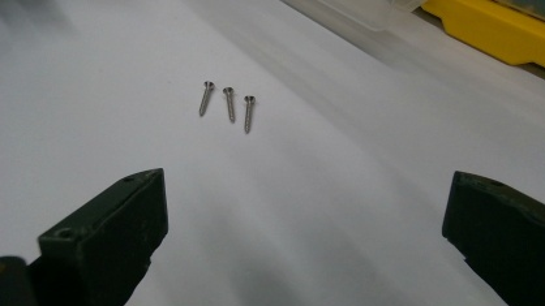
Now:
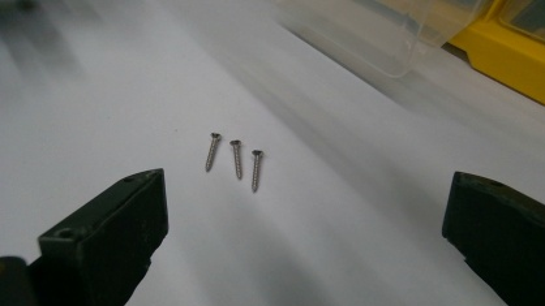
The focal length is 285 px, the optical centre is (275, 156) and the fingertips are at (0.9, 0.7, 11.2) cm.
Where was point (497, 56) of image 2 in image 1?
[468, 20]
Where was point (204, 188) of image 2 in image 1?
[197, 130]
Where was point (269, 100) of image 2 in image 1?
[260, 56]
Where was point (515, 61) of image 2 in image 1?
[484, 24]
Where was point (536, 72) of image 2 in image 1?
[502, 32]
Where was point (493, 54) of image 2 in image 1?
[464, 17]
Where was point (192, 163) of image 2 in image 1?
[185, 111]
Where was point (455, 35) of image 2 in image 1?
[428, 1]
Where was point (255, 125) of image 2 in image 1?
[247, 76]
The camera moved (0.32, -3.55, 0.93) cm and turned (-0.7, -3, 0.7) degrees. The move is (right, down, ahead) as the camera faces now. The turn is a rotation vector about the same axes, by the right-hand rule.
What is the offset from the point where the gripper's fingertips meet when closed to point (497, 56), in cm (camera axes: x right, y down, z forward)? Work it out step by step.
Match in image 1: (468, 20)
Lens distortion: small
With the camera's turn undone = (468, 20) rotated by (0.7, 3, -0.7) degrees = (490, 8)
Shift in y = 8 - 56 = -48 px
Pixels from centre = 8 - 156 = -148 px
Depth = (focal length * move down - pixels from centre * move ahead) / shift = (285 * (-3.55) - (-148) * 0.93) / (-48) = (-1011.75 - (-137.64)) / (-48) = -874.11 / (-48) = 18.2 cm
Right of the camera = (x - centre x) * depth / focal length = (497 - 275) * 18.2 / 285 = 14.2 cm
Down from the camera = (y - centre y) * depth / focal length = (56 - 156) * 18.2 / 285 = -6.4 cm
From the fingertips = (right, down, depth) - fingertips = (14.2, -6.4, 18.2) - (0.9, 0.7, 11.2) = (13.3, -7.1, 7.0) cm
Between the fingers? no
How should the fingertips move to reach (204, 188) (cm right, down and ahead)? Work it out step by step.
Match in image 1: (197, 130)
Lens distortion: small
With the camera's turn undone = (197, 130) rotated by (0.7, 3, -0.7) degrees = (212, 128)
Shift in y = 128 - 188 = -60 px
Pixels from centre = 128 - 156 = -28 px
Depth = (focal length * move down - pixels from centre * move ahead) / shift = (285 * (-3.55) - (-28) * 0.93) / (-60) = (-1011.75 - (-26.04)) / (-60) = -985.71 / (-60) = 16.4 cm
Right of the camera = (x - centre x) * depth / focal length = (204 - 275) * 16.4 / 285 = -4.1 cm
Down from the camera = (y - centre y) * depth / focal length = (188 - 156) * 16.4 / 285 = 1.8 cm
From the fingertips = (right, down, depth) - fingertips = (-4.1, 1.8, 16.4) - (0.9, 0.7, 11.2) = (-5.0, 1.1, 5.2) cm
Between the fingers? no
